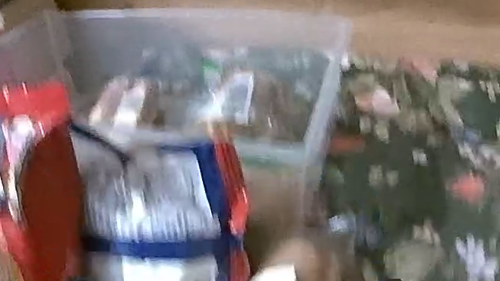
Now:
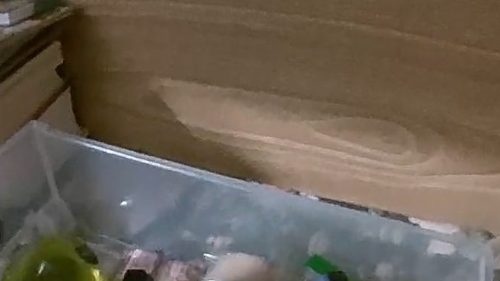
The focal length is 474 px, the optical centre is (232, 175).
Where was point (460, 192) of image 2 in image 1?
[353, 33]
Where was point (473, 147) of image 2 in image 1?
out of view
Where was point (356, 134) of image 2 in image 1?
[269, 1]
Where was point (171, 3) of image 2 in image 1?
out of view
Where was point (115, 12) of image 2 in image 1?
out of view
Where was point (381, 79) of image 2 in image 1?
out of view
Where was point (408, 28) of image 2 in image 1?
out of view
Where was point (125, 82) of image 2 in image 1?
out of view
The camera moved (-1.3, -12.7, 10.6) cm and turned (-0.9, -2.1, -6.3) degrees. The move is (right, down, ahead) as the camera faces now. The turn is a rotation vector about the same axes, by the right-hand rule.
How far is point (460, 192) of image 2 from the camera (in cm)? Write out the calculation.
In image 1: (353, 33)
Lens distortion: too large to triangulate
Depth by eye ≈ 27.5 cm
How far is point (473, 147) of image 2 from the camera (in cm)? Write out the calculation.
In image 1: out of view, so can't triangulate
Depth by eye ≈ 25.4 cm
